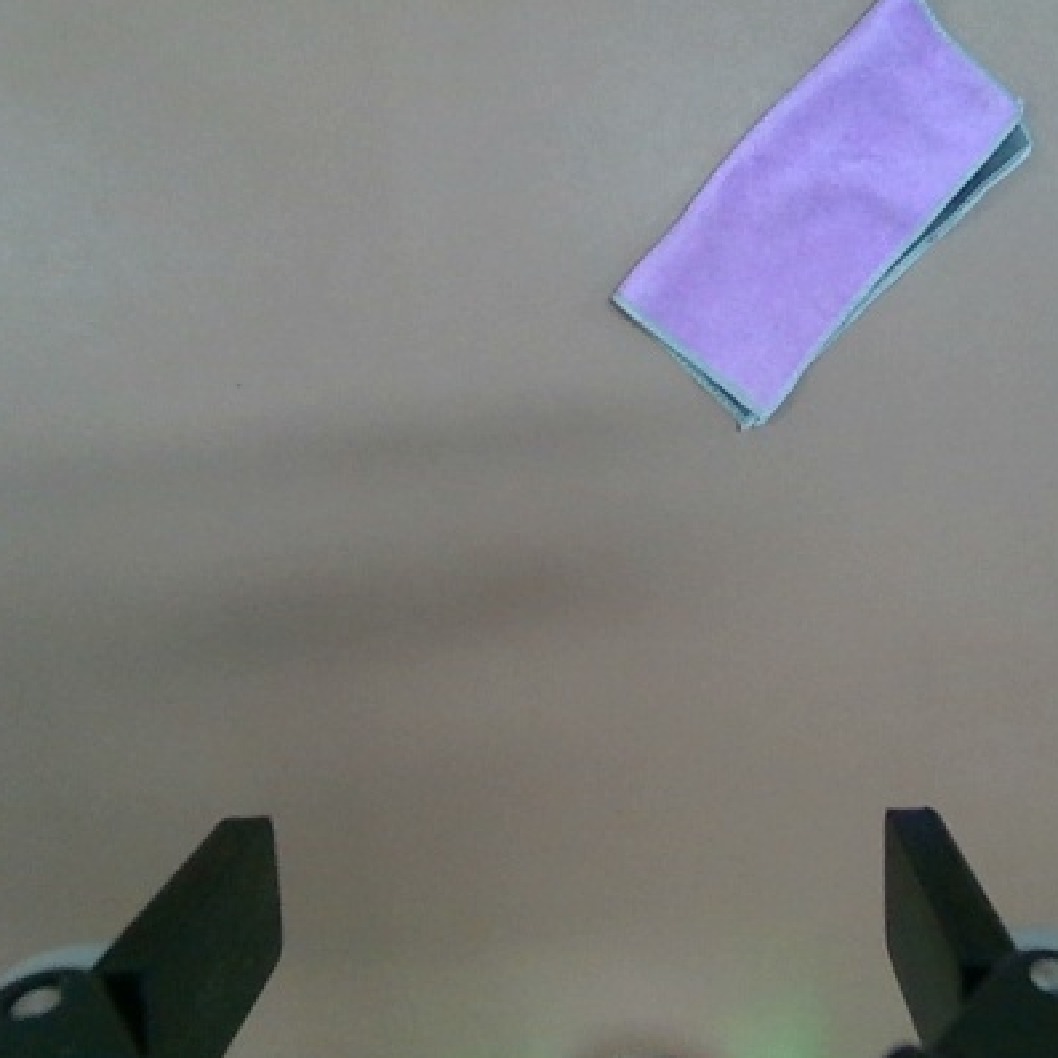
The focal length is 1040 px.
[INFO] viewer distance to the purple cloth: 59 cm
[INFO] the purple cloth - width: 12 cm
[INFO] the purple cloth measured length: 24 cm
